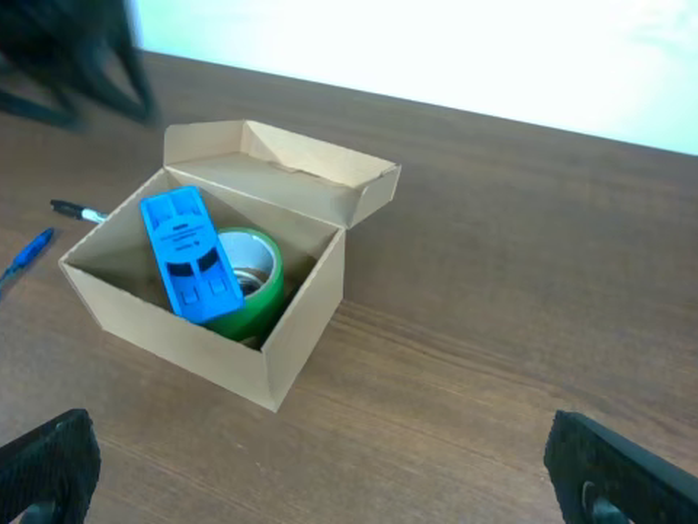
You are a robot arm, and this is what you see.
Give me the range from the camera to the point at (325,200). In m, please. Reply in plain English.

The distance from the camera to the point at (325,200) is 0.458 m.

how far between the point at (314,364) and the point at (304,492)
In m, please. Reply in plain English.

The point at (314,364) and the point at (304,492) are 0.109 m apart.

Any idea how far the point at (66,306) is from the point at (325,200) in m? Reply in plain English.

Taking depth into account, the point at (66,306) and the point at (325,200) are 0.279 m apart.

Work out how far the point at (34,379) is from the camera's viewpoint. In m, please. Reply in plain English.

The photo places the point at (34,379) at a depth of 0.406 m.

